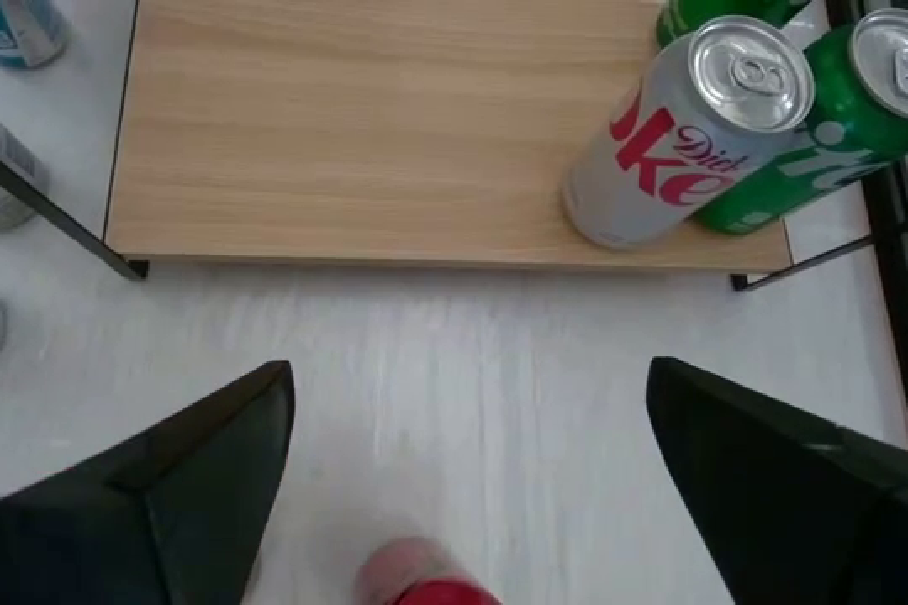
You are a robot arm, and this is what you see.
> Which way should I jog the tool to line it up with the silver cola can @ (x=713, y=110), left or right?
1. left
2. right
2. right
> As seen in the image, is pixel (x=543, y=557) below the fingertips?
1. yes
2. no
1. yes
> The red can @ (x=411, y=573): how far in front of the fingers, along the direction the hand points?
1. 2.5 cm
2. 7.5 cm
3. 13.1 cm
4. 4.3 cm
2. 7.5 cm
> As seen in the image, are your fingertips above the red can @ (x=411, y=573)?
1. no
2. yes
2. yes
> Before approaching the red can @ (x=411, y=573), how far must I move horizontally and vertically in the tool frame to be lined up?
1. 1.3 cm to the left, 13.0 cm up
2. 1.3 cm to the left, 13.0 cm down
2. 1.3 cm to the left, 13.0 cm down
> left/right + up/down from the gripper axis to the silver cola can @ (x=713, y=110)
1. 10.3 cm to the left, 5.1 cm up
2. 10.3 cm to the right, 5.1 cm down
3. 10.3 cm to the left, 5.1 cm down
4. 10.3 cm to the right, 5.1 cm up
4. 10.3 cm to the right, 5.1 cm up
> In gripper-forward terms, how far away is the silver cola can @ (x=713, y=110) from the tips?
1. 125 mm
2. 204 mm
1. 125 mm
